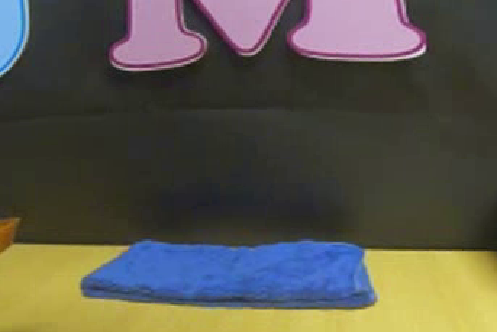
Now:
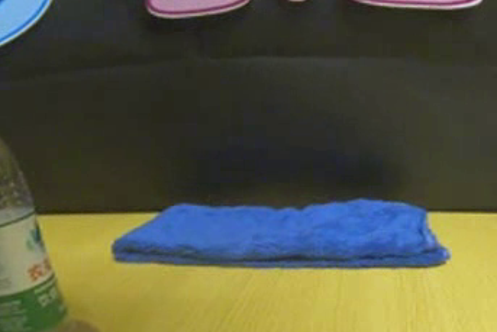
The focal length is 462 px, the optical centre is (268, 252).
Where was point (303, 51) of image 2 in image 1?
[253, 103]
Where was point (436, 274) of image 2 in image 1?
[364, 316]
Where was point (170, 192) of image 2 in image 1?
[136, 228]
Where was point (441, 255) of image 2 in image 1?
[368, 299]
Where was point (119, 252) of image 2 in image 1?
[86, 289]
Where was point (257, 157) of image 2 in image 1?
[212, 199]
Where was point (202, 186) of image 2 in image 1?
[163, 223]
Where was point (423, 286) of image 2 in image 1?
[350, 327]
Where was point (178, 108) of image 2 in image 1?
[140, 153]
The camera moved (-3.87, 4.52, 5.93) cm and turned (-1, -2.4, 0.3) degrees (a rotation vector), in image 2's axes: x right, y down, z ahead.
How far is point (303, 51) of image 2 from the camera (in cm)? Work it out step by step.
In image 1: (253, 103)
Lens distortion: too large to triangulate
Depth ≈ 51.4 cm
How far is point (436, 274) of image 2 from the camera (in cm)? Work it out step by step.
In image 1: (364, 316)
Lens distortion: too large to triangulate
Depth ≈ 44.2 cm
